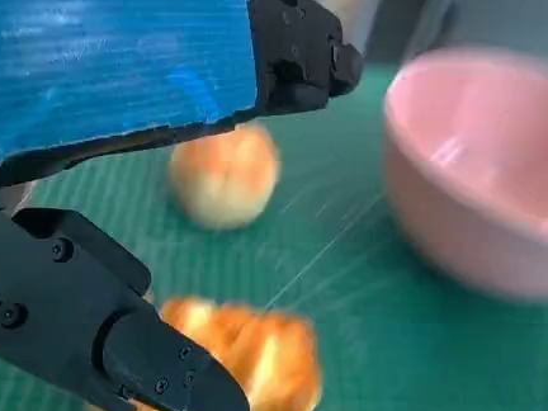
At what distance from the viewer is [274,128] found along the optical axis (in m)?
0.414

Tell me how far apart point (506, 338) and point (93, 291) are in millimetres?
284

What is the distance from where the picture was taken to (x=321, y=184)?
37.5 cm

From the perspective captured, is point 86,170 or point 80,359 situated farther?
point 86,170

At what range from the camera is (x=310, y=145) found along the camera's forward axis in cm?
40.7

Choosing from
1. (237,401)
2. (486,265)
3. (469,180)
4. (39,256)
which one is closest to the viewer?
(39,256)

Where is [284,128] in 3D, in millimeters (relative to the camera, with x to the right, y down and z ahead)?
(9, -64, 417)

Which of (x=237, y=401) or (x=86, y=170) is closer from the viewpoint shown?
(x=237, y=401)

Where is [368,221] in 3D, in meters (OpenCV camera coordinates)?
(0.067, 0.011, 0.355)

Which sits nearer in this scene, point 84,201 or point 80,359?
point 80,359

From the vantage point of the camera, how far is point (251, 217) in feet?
1.085

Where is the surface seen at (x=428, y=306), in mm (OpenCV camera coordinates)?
(95, 62, 310)

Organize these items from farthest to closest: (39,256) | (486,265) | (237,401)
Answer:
(486,265)
(237,401)
(39,256)

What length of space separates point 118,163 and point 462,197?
235 millimetres

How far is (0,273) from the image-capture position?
0.238 ft

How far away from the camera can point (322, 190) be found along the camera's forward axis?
1.214 ft

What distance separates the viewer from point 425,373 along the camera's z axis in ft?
0.909

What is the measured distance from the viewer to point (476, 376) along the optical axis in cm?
28.1

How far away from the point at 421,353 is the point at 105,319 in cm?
23.8

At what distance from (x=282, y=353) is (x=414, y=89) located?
216 millimetres

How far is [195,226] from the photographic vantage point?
1.070 ft

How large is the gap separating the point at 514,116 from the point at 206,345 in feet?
1.005

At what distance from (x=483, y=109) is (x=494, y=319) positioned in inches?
6.68
